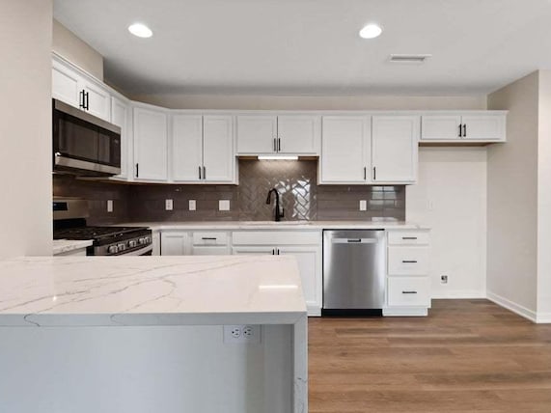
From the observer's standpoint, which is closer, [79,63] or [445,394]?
[445,394]

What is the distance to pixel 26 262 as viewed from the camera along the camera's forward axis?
148 centimetres

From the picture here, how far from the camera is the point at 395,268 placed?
11.2ft

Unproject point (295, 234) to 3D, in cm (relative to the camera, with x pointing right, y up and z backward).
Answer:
(21, -29, -344)

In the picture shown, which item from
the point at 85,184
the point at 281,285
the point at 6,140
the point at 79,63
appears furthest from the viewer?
the point at 85,184

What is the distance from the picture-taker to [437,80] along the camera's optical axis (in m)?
3.49

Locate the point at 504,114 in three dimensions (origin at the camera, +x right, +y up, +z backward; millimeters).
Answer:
(2504, 1008, -3612)

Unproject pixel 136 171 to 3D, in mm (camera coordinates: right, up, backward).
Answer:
(-1386, 352, -3414)

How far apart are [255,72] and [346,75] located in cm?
92

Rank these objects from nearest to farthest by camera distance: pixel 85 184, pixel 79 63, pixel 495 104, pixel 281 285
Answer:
pixel 281 285 < pixel 79 63 < pixel 85 184 < pixel 495 104

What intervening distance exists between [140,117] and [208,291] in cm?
295

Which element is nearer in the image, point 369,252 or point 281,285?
point 281,285

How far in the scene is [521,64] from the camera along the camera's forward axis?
309 cm

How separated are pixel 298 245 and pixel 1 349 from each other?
2615 mm

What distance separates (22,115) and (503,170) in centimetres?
427

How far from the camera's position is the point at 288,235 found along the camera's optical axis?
11.3 feet

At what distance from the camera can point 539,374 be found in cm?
224

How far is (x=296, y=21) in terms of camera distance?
241 centimetres

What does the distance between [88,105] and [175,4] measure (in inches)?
41.0

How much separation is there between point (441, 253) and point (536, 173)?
51.9 inches

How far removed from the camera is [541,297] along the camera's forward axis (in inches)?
125

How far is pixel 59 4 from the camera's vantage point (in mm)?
2222

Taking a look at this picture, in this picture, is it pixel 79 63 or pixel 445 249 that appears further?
pixel 445 249
